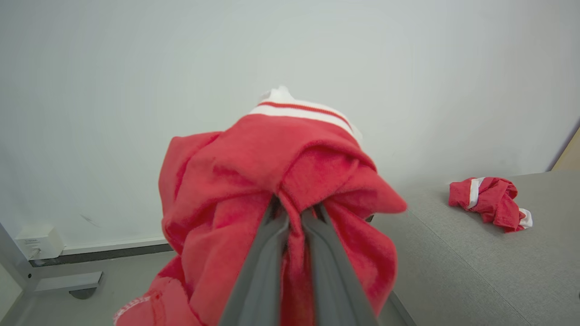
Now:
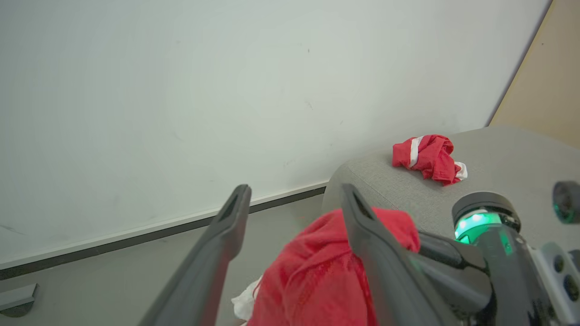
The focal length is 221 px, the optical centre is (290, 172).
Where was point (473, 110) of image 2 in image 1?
[536, 151]
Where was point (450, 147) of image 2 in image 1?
[514, 192]
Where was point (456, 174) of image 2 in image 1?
[520, 222]
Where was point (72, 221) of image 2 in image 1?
[139, 220]
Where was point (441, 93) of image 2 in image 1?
[501, 131]
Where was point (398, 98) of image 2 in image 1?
[453, 134]
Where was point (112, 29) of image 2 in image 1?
[203, 62]
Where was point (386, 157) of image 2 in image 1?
[441, 195]
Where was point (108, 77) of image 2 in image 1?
[193, 101]
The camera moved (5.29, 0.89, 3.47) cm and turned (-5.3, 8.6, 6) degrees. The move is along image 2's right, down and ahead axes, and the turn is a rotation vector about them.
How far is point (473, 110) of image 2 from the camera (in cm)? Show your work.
Same point in image 1: (536, 151)
Lens distortion: too large to triangulate
Estimated depth ≈ 128.8 cm
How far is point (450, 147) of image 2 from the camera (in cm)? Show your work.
Same point in image 1: (514, 192)
Lens distortion: too large to triangulate
Estimated depth ≈ 57.0 cm
